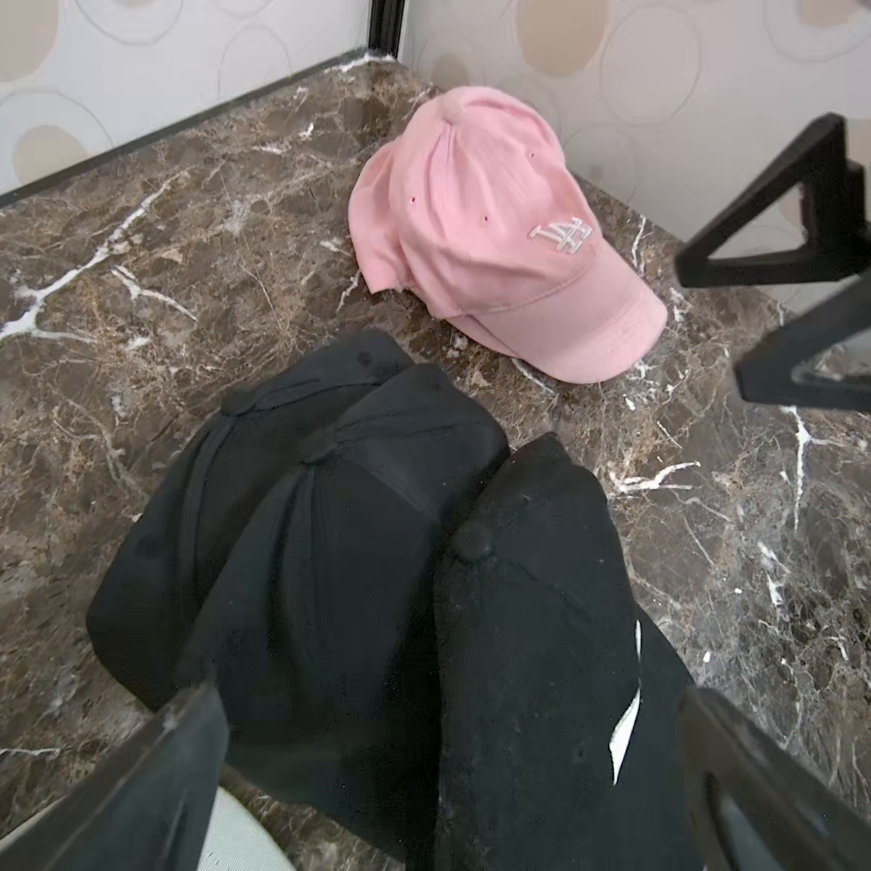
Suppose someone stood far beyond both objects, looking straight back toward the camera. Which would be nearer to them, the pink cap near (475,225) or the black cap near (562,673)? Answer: the pink cap
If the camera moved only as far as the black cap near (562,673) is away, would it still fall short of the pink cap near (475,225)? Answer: yes
